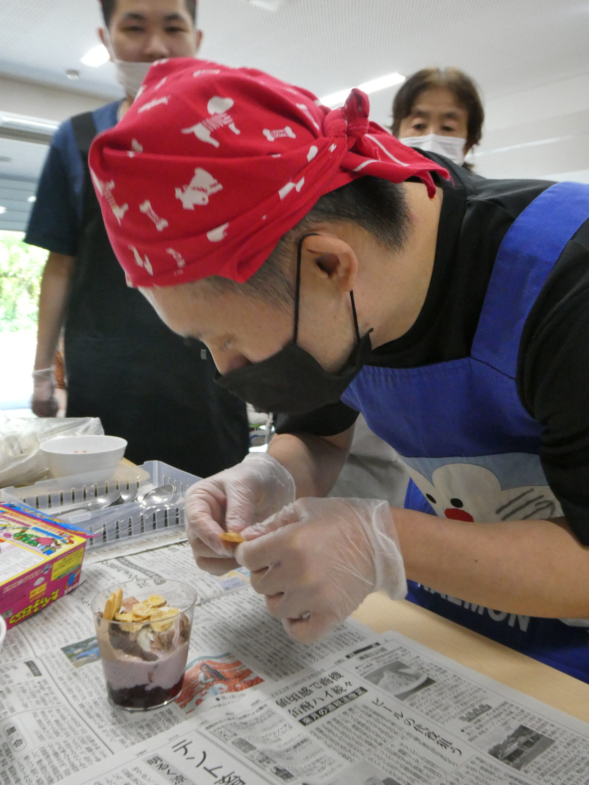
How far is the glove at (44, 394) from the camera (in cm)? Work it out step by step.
Edges: (40, 369), (46, 417)
Real size ≈ 9.2 cm
Size in the image = sqrt((46 - 40)^2 + (417 - 369)^2) = 48 px
Focal length ≈ 630 px
Distance = focal length * real size / size in the image = 630 * 9.2 / 48 = 120.8 cm
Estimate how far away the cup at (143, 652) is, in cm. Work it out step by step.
Edges: (143, 580), (143, 710)
Real size ≈ 9.5 cm
Size in the image = 710 - 580 = 130 px
Distance = focal length * real size / size in the image = 630 * 9.5 / 130 = 46.0 cm
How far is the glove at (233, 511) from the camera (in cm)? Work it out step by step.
Edges: (280, 463), (196, 562)
Real size ≈ 10.8 cm
Size in the image = sqrt((280 - 196)^2 + (562 - 463)^2) = 130 px
Distance = focal length * real size / size in the image = 630 * 10.8 / 130 = 52.3 cm
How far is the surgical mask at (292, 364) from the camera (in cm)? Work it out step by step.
Edges: (317, 234), (221, 387)
Real size ≈ 15.6 cm
Size in the image = sqrt((317 - 221)^2 + (387 - 234)^2) = 181 px
Distance = focal length * real size / size in the image = 630 * 15.6 / 181 = 54.3 cm
